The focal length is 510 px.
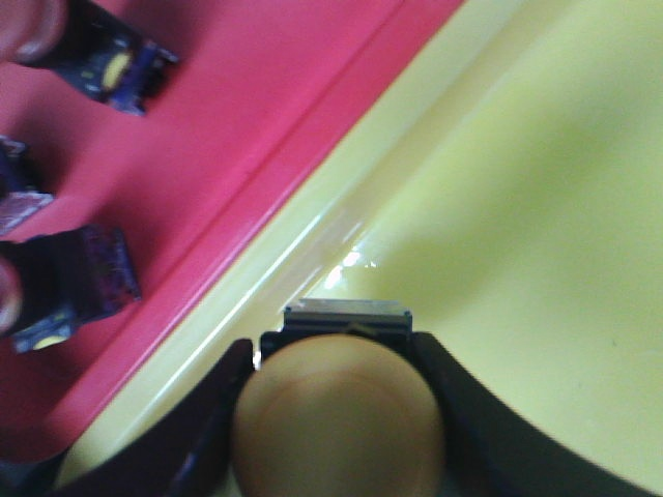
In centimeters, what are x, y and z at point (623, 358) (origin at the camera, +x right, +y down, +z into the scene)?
(10.6, 4.4, 18.4)

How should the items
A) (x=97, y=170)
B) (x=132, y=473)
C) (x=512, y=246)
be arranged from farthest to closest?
(x=97, y=170) > (x=512, y=246) > (x=132, y=473)

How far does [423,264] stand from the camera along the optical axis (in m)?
0.197

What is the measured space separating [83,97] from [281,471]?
0.646 feet

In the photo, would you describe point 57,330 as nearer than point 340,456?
No

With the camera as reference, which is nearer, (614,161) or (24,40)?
(24,40)

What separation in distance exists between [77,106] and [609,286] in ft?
0.740

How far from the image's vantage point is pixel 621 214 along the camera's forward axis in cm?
18.5

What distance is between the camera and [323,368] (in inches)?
3.42

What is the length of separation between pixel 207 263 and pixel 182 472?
12.0 cm

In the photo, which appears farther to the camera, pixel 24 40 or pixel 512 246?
pixel 512 246

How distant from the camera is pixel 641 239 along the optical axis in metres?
0.183

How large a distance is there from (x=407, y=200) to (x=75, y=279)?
0.126 meters

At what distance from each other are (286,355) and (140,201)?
5.90 inches

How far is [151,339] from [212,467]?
0.120 m

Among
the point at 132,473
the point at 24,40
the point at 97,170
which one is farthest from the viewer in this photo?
the point at 97,170

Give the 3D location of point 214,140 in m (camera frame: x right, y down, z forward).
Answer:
(-0.047, -0.040, 0.210)

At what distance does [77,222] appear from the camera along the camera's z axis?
0.222 m

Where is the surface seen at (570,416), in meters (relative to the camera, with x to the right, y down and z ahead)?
(0.088, 0.066, 0.188)

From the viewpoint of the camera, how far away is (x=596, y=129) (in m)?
0.186

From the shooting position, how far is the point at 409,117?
171 mm

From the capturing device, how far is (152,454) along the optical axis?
0.072 meters

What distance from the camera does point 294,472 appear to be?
0.081m
